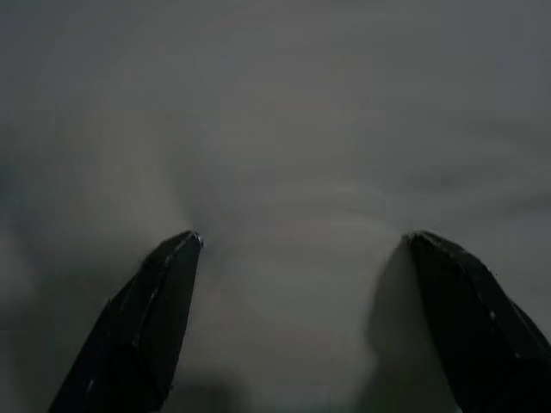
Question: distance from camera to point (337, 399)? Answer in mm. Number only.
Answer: 93

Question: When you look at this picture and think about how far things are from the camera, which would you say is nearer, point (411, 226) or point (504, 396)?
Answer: point (504, 396)

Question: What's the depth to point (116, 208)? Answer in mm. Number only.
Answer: 111

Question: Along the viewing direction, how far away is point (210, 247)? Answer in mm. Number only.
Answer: 108

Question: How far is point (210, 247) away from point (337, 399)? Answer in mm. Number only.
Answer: 55

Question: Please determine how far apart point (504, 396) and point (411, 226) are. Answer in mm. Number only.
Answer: 54

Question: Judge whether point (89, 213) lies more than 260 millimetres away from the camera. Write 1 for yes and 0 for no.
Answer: 0

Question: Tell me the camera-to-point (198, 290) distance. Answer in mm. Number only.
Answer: 100

